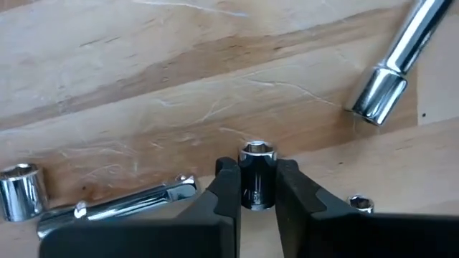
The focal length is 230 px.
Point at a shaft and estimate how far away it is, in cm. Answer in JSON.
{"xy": [380, 94], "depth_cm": 8.8}
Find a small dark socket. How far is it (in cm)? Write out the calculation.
Pixel: (257, 172)
Edges: (257, 140), (257, 210)
Size in the image = 210 − 140 = 70 px
Physical size ≈ 2.8 cm
Depth = focal length × physical size / size in the image = 230 × 2.8 / 70 = 9.2 cm
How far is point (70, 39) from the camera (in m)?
0.085
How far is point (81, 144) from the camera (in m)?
0.095
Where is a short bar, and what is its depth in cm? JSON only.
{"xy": [118, 208], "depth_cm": 9.7}
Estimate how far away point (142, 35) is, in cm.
8.5
